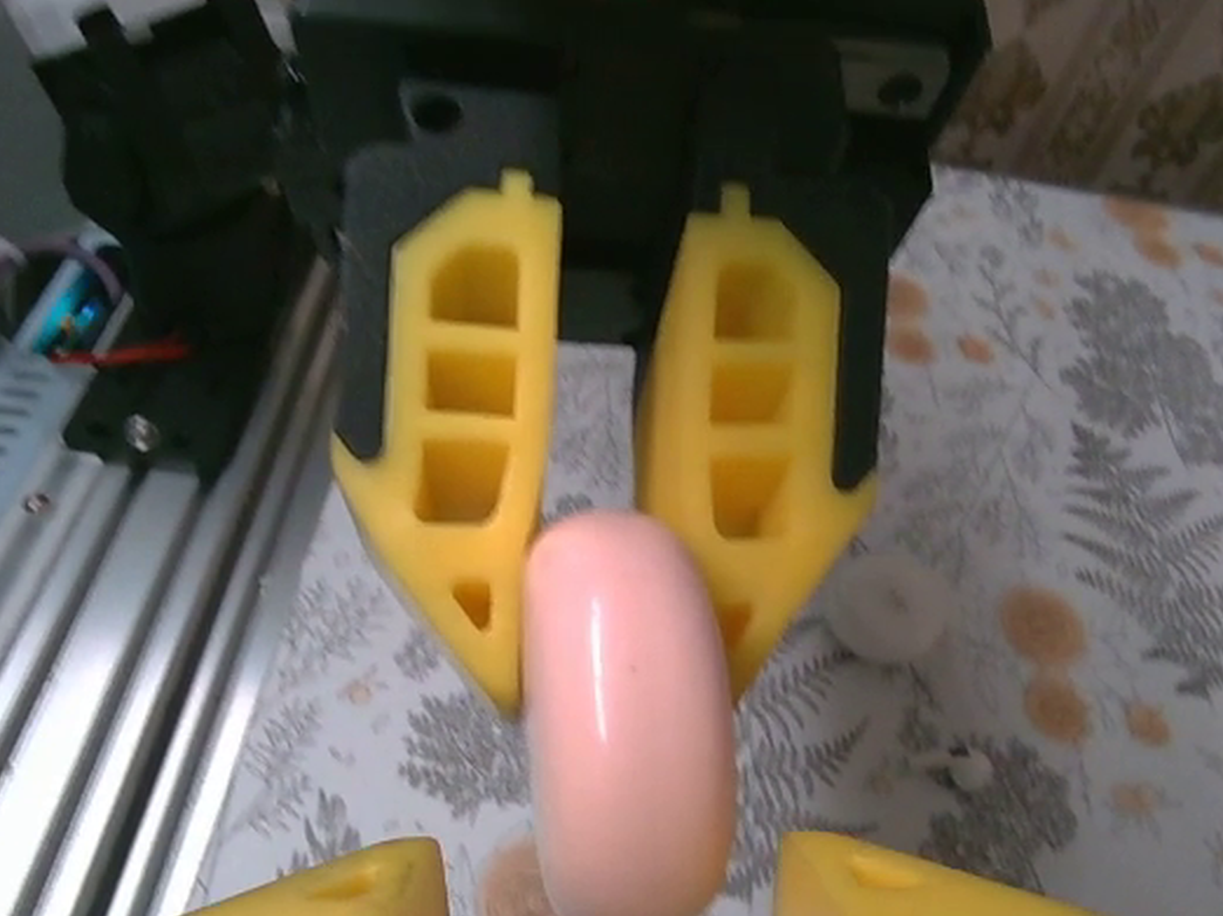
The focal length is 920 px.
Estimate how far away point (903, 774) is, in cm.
35.7
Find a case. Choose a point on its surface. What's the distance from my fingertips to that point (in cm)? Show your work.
Where the fingertips would meet: at (613, 879), depth ~ 9.3 cm
Case: at (626, 732), depth ~ 8.6 cm
Ahead = object depth - fingertip depth = 8.6 - 9.3 = -0.7 cm
Right of the fingertips ~ 0.1 cm
Down from the fingertips ~ -1.7 cm
Distance = sqrt(ahead**2 + right**2 + down**2) = sqrt((-0.7)**2 + 0.1**2 + (-1.7)**2) = 1.8 cm
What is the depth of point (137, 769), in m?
0.328
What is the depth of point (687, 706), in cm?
8.7
